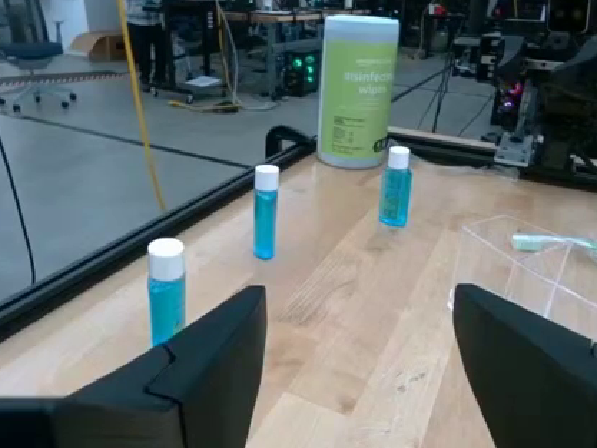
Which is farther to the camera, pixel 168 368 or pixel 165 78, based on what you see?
pixel 165 78

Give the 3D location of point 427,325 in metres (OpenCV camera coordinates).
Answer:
(0.110, 0.086, 0.391)

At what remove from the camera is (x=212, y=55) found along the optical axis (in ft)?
16.94

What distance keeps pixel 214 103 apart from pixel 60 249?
9.020ft

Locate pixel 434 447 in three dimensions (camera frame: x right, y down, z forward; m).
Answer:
(0.085, 0.140, 0.287)

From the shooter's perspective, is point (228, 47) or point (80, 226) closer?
point (80, 226)

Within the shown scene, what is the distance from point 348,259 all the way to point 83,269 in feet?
0.82

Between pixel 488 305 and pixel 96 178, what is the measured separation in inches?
120.60

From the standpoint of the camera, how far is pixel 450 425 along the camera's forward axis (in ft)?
0.99

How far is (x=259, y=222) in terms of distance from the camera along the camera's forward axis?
1.519 feet

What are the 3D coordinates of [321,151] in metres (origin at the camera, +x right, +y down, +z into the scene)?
(0.037, -0.116, 0.735)

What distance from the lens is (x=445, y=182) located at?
2.235 feet

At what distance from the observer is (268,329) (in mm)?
382

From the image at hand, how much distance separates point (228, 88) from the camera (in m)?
4.86

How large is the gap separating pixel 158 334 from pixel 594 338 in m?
0.35

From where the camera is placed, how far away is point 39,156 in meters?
3.18

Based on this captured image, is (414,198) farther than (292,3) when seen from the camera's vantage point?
No

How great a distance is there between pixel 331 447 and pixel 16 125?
428.0 centimetres

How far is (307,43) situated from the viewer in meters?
5.02

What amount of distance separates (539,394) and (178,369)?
0.183ft

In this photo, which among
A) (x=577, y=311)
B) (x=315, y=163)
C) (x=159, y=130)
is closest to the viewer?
(x=577, y=311)

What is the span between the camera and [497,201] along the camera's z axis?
627mm

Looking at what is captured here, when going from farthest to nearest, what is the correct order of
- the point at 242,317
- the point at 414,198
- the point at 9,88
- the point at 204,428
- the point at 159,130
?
the point at 9,88 > the point at 159,130 > the point at 414,198 > the point at 242,317 > the point at 204,428
